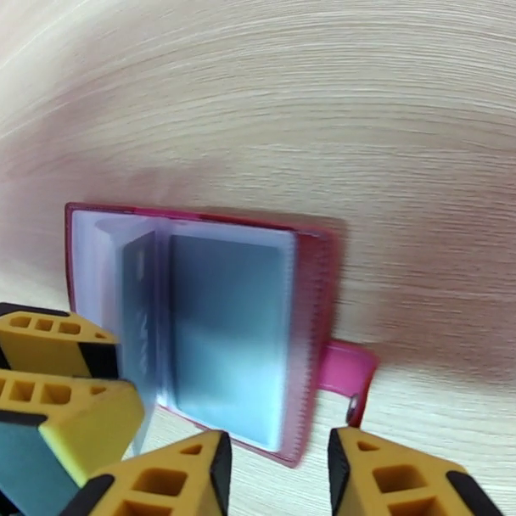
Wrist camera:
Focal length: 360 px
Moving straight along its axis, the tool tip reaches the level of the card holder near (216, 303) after 67 millimeters.
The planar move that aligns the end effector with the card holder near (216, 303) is 27 millimeters left and 4 millimeters up.
